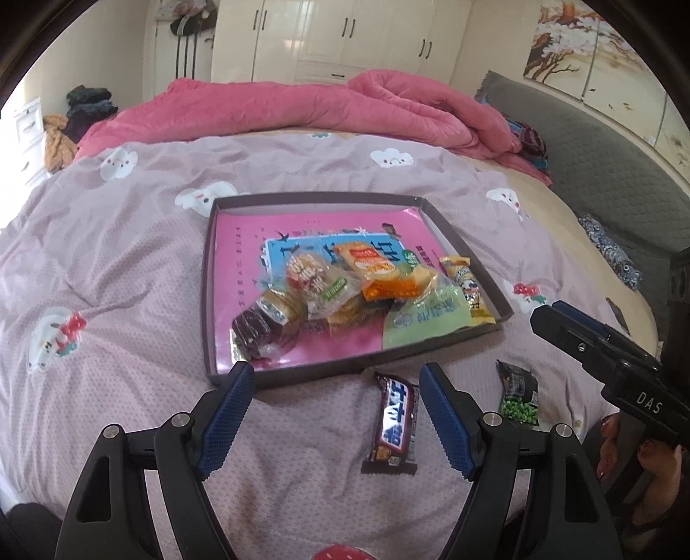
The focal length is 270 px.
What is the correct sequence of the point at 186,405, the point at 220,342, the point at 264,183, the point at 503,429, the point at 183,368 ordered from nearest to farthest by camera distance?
1. the point at 503,429
2. the point at 186,405
3. the point at 183,368
4. the point at 220,342
5. the point at 264,183

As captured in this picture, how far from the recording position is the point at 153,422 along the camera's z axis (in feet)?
0.458

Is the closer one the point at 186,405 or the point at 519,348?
the point at 186,405

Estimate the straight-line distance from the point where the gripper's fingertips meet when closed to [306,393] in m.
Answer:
0.075

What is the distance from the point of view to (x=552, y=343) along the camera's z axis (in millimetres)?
118

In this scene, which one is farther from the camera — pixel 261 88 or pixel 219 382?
pixel 261 88

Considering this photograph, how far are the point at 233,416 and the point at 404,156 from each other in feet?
1.898

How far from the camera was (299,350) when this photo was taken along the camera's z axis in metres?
0.214

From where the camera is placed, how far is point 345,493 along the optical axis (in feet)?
0.479

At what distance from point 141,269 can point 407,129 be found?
0.797 m

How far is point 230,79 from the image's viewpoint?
1696 mm

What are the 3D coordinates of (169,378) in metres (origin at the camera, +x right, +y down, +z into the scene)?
(-0.124, 0.061, 0.159)

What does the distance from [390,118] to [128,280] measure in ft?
2.569

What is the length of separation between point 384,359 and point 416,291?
0.209ft

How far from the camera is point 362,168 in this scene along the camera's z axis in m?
0.452

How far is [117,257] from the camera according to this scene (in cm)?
21.7

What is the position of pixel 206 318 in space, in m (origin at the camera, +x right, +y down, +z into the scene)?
(-0.107, 0.019, 0.195)

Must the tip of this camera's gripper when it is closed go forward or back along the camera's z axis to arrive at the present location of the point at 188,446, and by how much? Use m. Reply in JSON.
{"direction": "back", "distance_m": 0.071}

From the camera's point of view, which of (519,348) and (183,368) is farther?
(519,348)

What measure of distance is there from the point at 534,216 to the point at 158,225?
0.818 meters

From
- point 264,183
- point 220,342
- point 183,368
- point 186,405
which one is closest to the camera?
point 186,405

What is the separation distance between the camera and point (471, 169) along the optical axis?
61.9 cm

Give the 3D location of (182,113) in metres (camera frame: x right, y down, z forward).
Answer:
(-0.401, -0.465, 0.471)

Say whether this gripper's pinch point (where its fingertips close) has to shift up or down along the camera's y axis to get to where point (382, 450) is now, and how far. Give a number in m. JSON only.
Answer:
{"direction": "down", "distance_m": 0.075}

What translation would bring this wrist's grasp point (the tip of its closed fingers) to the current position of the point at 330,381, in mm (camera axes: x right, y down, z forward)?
(-6, 32, 67)

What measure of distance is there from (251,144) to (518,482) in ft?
2.074

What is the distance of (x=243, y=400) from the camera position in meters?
0.097
